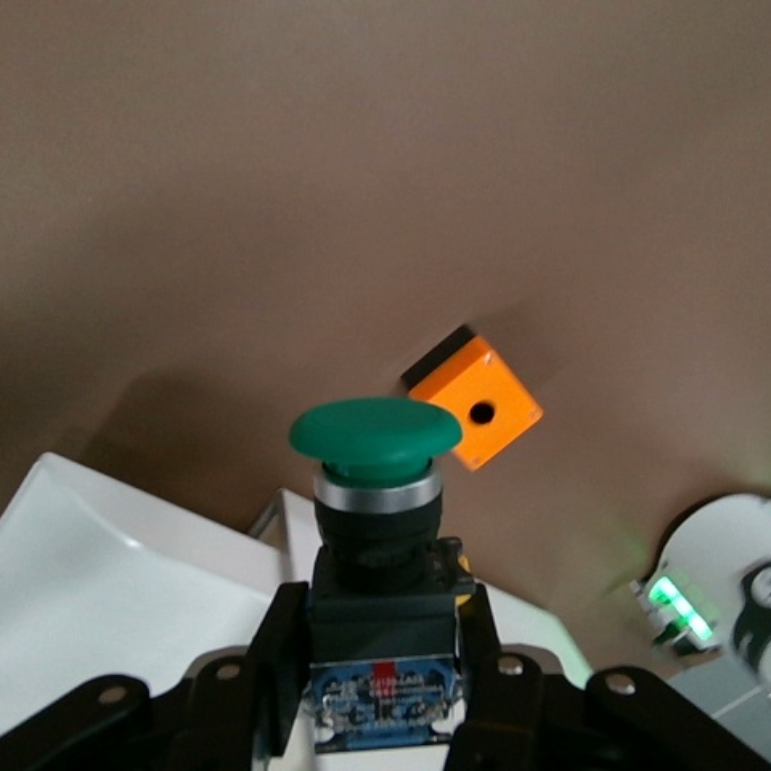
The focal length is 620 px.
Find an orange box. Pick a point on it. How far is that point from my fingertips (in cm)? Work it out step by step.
Where the fingertips would meet: at (382, 614), depth: about 16.4 cm
Orange box: at (463, 376), depth: about 45.8 cm
Forward = object depth - fingertip depth = 45.8 - 16.4 = 29.4 cm
Right of the fingertips: about 4.0 cm
Down from the fingertips: about -6.8 cm
Distance = sqrt(forward^2 + right^2 + down^2) = sqrt(29.4^2 + 4.0^2 + (-6.8)^2) = 30.4 cm
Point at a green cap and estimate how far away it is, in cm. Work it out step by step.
Pixel: (375, 442)
Edges: (289, 441), (460, 441)
Span in the image = 460 - 289 = 171 px
True span: about 3.7 cm
Depth = focal length * true span / span in the image = 620 * 3.7 / 171 = 13.4 cm
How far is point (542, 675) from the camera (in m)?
0.12
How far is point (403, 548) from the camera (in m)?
0.14
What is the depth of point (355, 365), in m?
0.50
